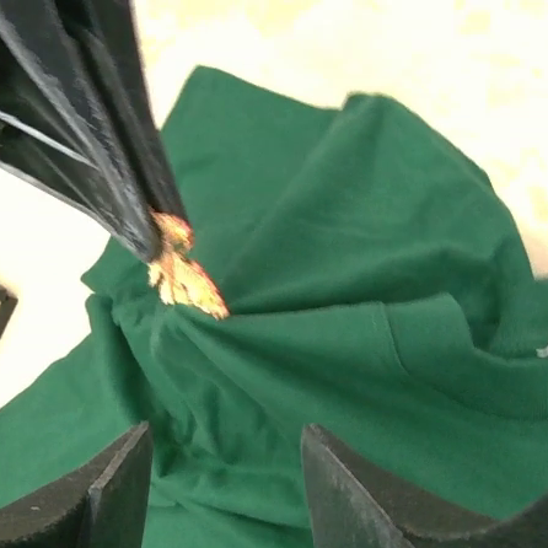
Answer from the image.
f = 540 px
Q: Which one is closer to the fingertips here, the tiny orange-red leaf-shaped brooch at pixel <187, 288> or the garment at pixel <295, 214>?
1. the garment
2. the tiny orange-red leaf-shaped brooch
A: 2
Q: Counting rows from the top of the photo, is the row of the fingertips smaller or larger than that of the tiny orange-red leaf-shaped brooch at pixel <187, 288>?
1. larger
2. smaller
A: 1
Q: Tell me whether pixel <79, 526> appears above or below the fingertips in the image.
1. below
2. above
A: 1
